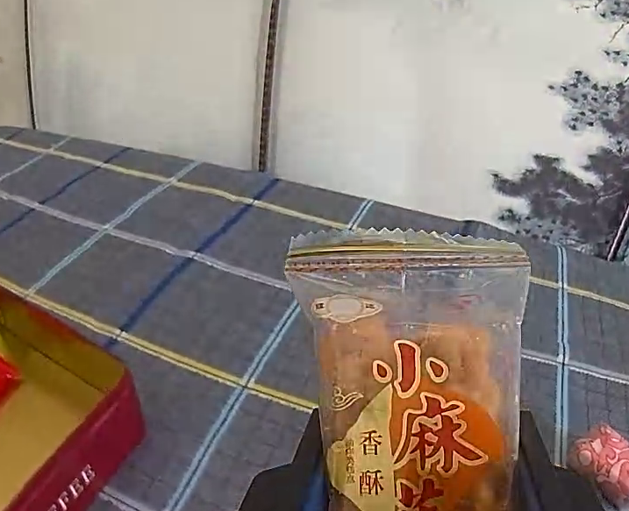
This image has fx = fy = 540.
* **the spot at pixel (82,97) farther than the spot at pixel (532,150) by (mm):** 225
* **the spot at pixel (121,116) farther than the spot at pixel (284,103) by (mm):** 110
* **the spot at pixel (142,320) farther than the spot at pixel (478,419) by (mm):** 289
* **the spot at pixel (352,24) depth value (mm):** 625
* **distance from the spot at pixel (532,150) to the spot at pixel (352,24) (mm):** 272
